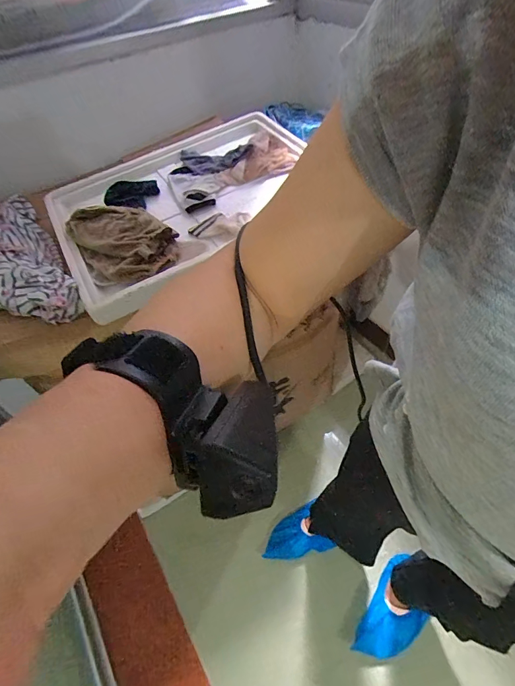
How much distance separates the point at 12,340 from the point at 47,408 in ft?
2.23

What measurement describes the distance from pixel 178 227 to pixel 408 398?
648 millimetres

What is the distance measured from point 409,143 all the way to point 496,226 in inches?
2.14

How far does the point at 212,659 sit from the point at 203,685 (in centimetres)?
8.6

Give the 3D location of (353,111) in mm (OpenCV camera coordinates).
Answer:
(47, -113, 186)

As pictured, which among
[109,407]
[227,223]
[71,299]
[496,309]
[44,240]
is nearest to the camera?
[109,407]

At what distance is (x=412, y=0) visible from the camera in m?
0.16

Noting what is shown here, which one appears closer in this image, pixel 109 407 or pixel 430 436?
pixel 109 407

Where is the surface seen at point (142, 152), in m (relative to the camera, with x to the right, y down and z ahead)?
(-0.304, -0.504, 1.013)

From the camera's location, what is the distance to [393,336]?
374 mm

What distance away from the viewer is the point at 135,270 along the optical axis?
0.73 meters

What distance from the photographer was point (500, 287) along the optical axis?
16.1 cm

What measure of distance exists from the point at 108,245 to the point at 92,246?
3.4 cm

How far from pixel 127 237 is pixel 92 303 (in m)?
0.17

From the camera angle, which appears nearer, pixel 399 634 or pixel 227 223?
pixel 227 223

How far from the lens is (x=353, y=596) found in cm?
105.2

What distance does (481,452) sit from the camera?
0.21m

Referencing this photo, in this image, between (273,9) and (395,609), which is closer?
(395,609)

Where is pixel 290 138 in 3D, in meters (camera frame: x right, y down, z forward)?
(0.085, -0.535, 1.003)

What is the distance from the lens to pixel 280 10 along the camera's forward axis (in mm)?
1133

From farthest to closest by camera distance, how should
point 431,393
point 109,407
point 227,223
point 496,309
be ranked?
point 227,223, point 431,393, point 496,309, point 109,407

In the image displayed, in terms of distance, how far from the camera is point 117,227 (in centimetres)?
78.2

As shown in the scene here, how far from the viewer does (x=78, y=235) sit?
0.79 metres
